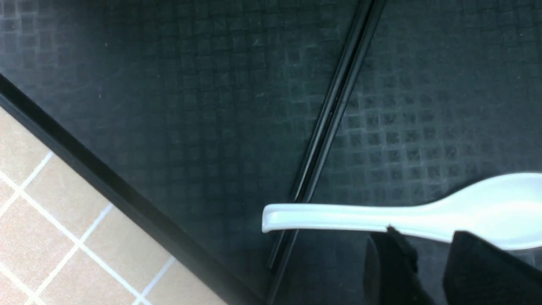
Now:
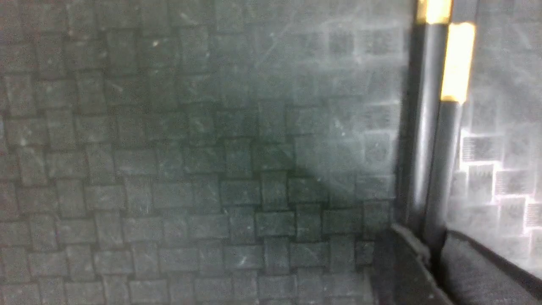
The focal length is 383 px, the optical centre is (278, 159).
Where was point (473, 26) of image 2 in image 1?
out of view
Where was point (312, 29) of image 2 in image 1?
out of view
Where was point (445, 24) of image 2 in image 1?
out of view
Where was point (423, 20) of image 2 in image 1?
out of view
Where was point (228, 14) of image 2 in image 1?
out of view
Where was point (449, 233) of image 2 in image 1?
on the gripper
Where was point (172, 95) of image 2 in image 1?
out of view
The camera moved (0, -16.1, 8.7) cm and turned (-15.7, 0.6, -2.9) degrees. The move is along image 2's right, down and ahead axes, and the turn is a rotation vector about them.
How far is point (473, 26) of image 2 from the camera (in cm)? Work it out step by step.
Same point in image 1: out of view, so can't triangulate
Estimated depth ≈ 9.8 cm
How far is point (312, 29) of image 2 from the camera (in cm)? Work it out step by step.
Same point in image 1: out of view, so can't triangulate
Estimated depth ≈ 10.4 cm
